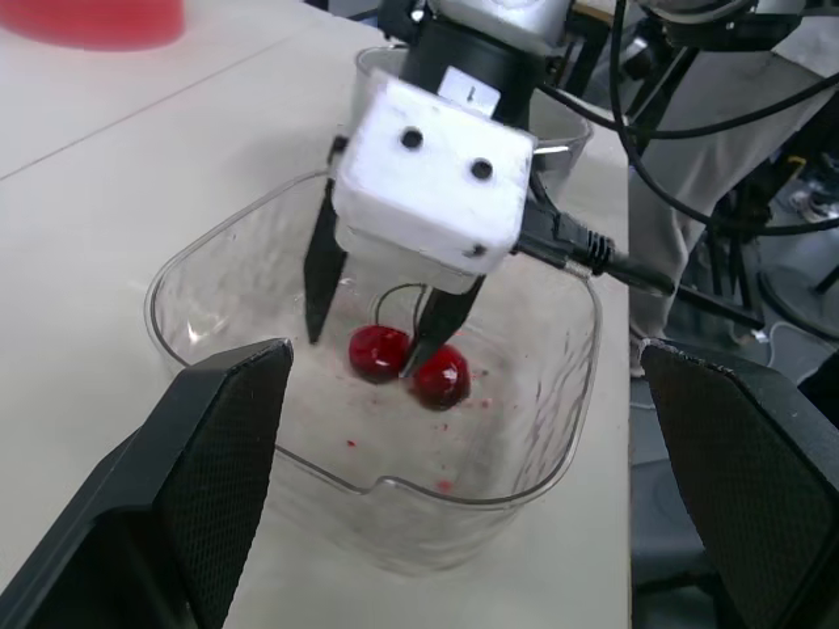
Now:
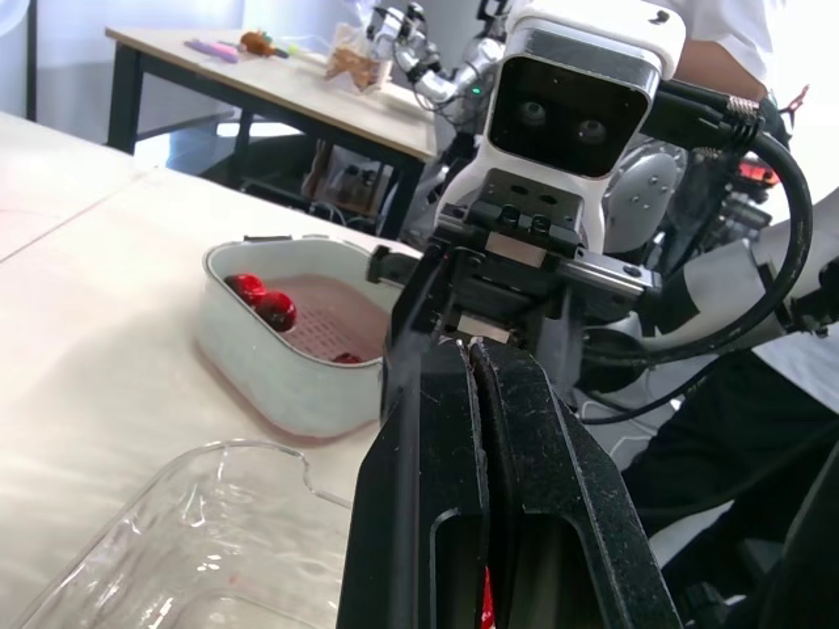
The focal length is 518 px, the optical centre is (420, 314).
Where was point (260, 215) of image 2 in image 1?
hidden
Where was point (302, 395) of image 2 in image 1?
hidden
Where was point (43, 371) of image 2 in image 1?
[232, 152]
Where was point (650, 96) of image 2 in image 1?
out of view
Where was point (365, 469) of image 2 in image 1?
on the gripper
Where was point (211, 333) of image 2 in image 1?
hidden
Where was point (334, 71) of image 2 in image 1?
out of view
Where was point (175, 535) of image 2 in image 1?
hidden
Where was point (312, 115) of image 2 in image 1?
out of view
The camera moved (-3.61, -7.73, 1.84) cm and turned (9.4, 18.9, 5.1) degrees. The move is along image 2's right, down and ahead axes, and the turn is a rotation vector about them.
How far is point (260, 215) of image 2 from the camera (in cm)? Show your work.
In image 1: hidden, so can't triangulate
Depth by eye ≈ 61.3 cm
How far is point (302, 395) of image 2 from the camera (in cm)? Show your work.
In image 1: hidden, so can't triangulate
Depth by eye ≈ 30.3 cm
